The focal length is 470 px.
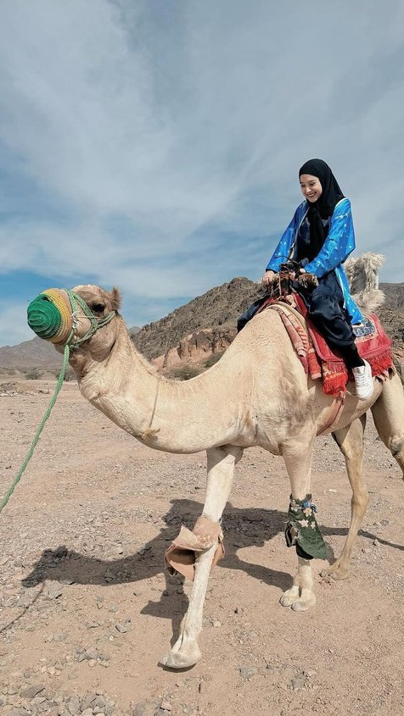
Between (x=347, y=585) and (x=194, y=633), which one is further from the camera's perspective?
(x=347, y=585)

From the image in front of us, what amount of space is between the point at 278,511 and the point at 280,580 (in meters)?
1.85

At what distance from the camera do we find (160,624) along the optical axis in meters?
3.46

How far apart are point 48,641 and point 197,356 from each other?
120ft

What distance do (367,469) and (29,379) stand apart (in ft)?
118

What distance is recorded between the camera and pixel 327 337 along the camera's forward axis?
3.57m

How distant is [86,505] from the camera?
228 inches

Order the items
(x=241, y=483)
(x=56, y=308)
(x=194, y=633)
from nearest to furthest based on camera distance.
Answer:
1. (x=56, y=308)
2. (x=194, y=633)
3. (x=241, y=483)

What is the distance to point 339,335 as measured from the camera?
11.7ft

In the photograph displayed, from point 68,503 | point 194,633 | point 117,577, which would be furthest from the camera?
point 68,503

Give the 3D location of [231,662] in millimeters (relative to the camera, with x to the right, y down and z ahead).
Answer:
(193, 2013, 3069)

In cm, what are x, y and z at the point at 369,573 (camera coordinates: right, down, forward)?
(159, 205, 441)

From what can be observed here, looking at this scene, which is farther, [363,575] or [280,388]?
[363,575]

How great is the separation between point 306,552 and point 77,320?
244 cm

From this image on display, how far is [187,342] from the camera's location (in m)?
41.1

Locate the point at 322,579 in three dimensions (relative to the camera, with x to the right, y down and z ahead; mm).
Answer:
(1111, 2049, 4299)

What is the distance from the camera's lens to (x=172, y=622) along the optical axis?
3471 mm

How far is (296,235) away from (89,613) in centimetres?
353

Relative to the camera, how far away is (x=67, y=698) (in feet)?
8.74

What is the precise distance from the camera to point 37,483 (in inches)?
271

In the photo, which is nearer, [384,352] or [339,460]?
[384,352]

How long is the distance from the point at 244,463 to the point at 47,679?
6.08m

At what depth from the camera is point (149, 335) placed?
60.8m
